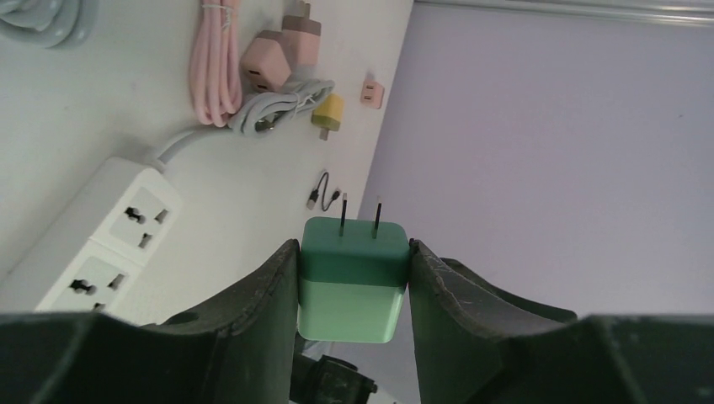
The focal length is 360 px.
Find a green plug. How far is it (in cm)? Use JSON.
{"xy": [355, 250], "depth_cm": 12.9}
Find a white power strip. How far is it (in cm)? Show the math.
Pixel: (77, 271)
Opposite edges: (55, 220), (130, 285)
Apparent size = sqrt((130 - 55)^2 + (285 - 220)^2) = 99 px
True size ≈ 5.8 cm
Depth = focal length * true size / apparent size = 360 * 5.8 / 99 = 21.1 cm
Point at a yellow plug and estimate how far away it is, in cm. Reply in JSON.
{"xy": [328, 113], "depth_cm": 47.2}
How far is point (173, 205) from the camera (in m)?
0.255
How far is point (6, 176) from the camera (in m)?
0.185
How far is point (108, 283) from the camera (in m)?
0.221
